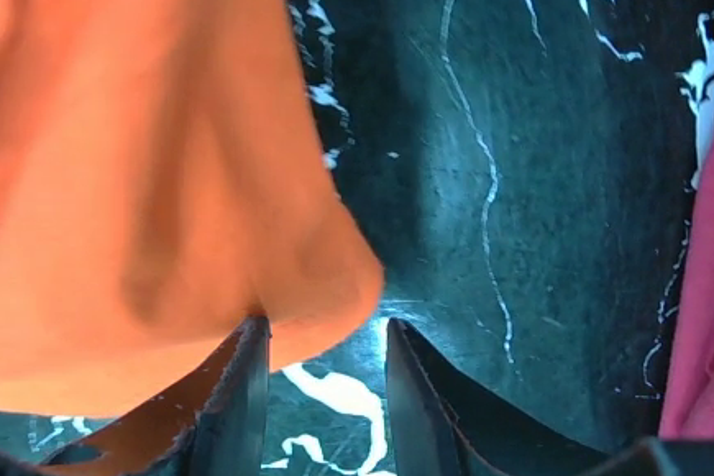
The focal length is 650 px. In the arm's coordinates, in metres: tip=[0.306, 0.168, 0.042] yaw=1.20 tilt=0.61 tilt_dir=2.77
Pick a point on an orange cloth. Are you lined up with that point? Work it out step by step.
Orange cloth: at (64, 174)
Spot straight below the gripper: (324, 311)
Error right in the image ≈ -0.050 m
Error up in the image ≈ 0.040 m
Image right, in the arm's axes = (cos(yaw), sin(yaw)) = (cos(1.20), sin(1.20)) = (0.362, 0.932)
Image up, in the arm's axes = (-sin(yaw), cos(yaw)) = (-0.932, 0.362)
Move = error right × image right + error up × image up = -0.050 × (0.362, 0.932) + 0.040 × (-0.932, 0.362) = (-0.055, -0.032) m
Target = tip + move = (0.306, 0.168) + (-0.055, -0.032) = (0.251, 0.136) m
Length of the move = √((-0.055)² + (-0.032)²) = 0.064 m
Lined up (within 0.02 m)? 0.064 ≥ 0.02, so no
